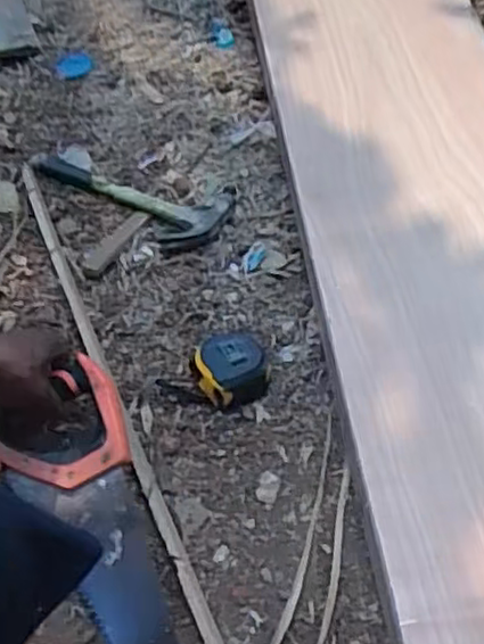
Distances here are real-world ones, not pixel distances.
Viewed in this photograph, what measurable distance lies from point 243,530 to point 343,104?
2.029ft

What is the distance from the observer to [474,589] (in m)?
0.651

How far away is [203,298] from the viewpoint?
3.030 ft

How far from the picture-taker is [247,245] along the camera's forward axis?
981 mm

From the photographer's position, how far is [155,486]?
742mm

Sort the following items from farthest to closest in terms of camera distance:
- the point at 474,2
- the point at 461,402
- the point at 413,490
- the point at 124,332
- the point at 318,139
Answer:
the point at 474,2
the point at 318,139
the point at 124,332
the point at 461,402
the point at 413,490

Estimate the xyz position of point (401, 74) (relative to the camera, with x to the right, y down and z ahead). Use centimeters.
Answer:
(22.0, -33.9, 107.9)

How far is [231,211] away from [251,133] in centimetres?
16.0

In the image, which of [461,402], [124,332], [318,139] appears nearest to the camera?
[461,402]

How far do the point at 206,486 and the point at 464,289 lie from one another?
0.367 m

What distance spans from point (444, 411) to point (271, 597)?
25.4 centimetres

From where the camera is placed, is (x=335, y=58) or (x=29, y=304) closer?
(x=29, y=304)

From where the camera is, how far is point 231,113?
3.752 ft

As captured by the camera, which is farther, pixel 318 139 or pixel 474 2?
pixel 474 2

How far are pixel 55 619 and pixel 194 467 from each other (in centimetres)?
19.7

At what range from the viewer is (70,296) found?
2.998 feet

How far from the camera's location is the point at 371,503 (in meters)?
0.698

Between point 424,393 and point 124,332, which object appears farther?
point 124,332

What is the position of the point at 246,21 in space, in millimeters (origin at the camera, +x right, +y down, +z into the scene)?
(8, -485, 1276)

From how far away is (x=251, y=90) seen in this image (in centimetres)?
117.3

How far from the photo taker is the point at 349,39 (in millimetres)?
1126

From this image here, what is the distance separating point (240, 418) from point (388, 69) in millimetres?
567

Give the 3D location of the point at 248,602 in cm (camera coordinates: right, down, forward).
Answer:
(0.6, 25.8, 68.5)
